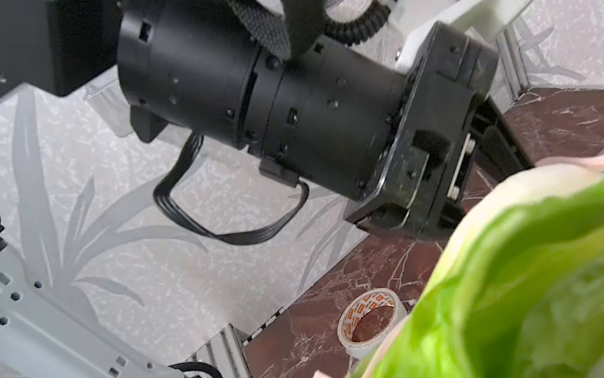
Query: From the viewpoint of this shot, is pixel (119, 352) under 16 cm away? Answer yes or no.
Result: No
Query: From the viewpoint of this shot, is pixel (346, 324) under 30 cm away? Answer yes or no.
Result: No
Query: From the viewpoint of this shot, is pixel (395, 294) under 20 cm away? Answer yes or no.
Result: No
